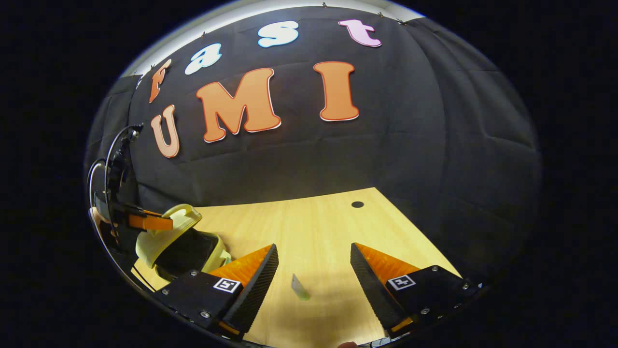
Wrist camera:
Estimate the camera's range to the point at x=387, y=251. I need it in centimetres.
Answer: 34.1cm
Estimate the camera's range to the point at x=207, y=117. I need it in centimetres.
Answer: 54.7cm
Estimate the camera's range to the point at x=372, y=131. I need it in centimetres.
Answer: 61.2cm
